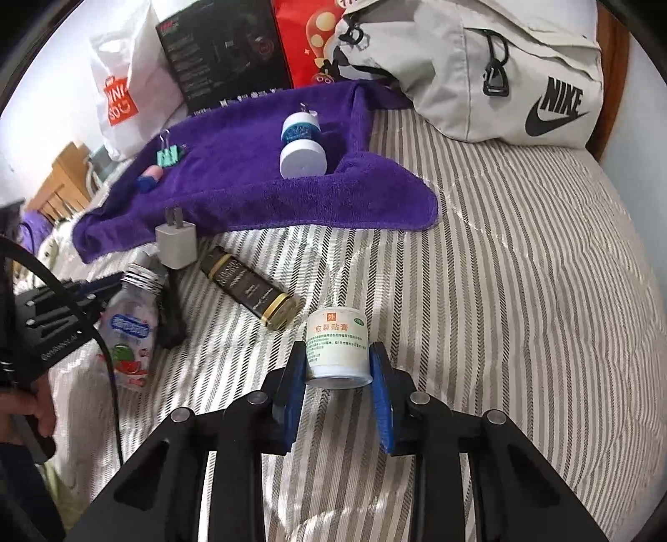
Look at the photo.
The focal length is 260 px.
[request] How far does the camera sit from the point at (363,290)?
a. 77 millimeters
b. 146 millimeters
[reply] b
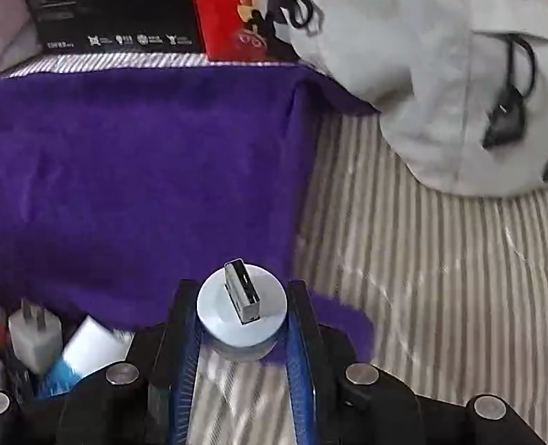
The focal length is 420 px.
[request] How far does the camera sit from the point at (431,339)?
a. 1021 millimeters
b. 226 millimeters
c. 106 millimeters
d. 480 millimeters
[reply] b
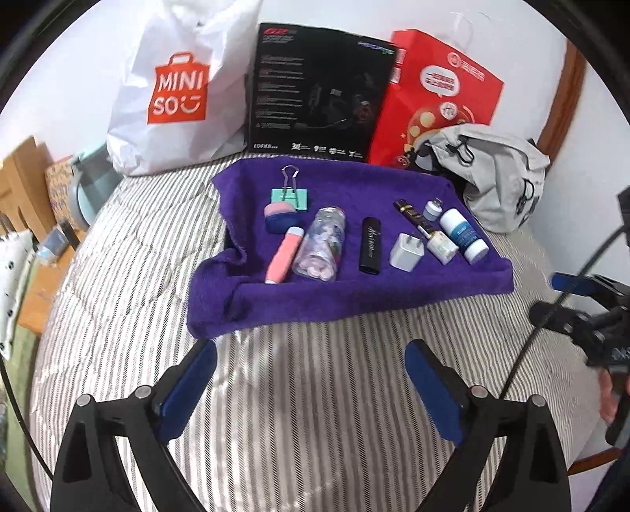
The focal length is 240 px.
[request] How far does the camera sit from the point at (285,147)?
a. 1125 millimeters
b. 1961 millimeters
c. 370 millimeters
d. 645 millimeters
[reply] c
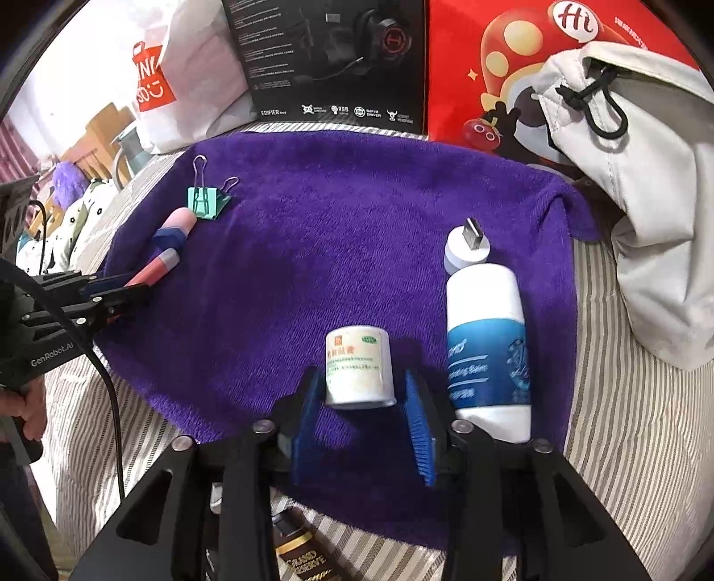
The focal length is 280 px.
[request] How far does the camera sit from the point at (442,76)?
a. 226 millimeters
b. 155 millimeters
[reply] b
